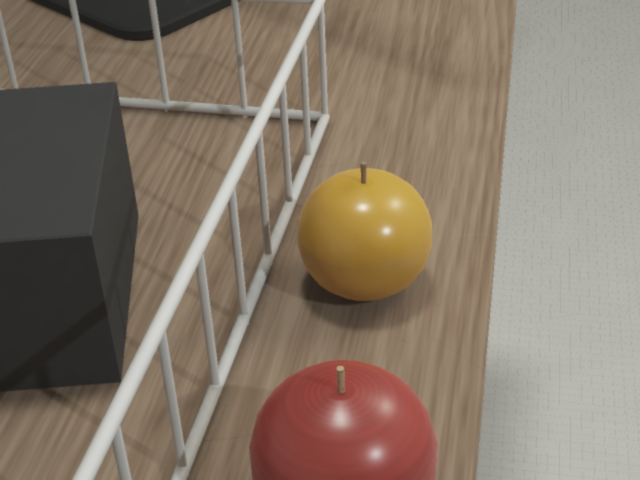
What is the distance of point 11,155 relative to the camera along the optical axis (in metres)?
0.459

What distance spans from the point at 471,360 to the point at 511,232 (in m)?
1.244

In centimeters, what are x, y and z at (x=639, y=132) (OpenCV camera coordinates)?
(56.5, -19.0, 190.6)

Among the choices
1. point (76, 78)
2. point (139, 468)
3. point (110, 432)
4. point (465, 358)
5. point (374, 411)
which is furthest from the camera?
point (76, 78)

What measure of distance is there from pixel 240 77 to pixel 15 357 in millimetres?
238

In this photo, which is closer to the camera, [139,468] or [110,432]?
[110,432]

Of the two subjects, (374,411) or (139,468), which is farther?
(139,468)

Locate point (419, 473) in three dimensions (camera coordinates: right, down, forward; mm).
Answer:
(33, 78, 360)

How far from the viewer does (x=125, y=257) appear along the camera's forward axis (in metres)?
0.498

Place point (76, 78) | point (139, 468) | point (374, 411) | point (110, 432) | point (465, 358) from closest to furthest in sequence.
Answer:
1. point (110, 432)
2. point (374, 411)
3. point (139, 468)
4. point (465, 358)
5. point (76, 78)

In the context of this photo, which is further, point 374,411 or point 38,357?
point 38,357

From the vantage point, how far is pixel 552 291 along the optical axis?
5.128ft

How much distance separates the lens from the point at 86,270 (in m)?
0.421

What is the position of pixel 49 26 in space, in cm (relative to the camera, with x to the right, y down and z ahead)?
(-18.7, -14.8, 74.6)

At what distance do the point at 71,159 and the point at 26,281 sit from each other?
61 millimetres

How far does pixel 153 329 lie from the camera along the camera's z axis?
36.5cm

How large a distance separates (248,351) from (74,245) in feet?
0.319

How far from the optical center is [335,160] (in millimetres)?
594

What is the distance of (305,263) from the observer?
0.483 metres

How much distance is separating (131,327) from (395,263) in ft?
0.405

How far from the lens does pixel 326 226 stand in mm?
465

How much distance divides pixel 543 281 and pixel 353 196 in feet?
3.811

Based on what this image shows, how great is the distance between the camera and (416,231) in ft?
1.536
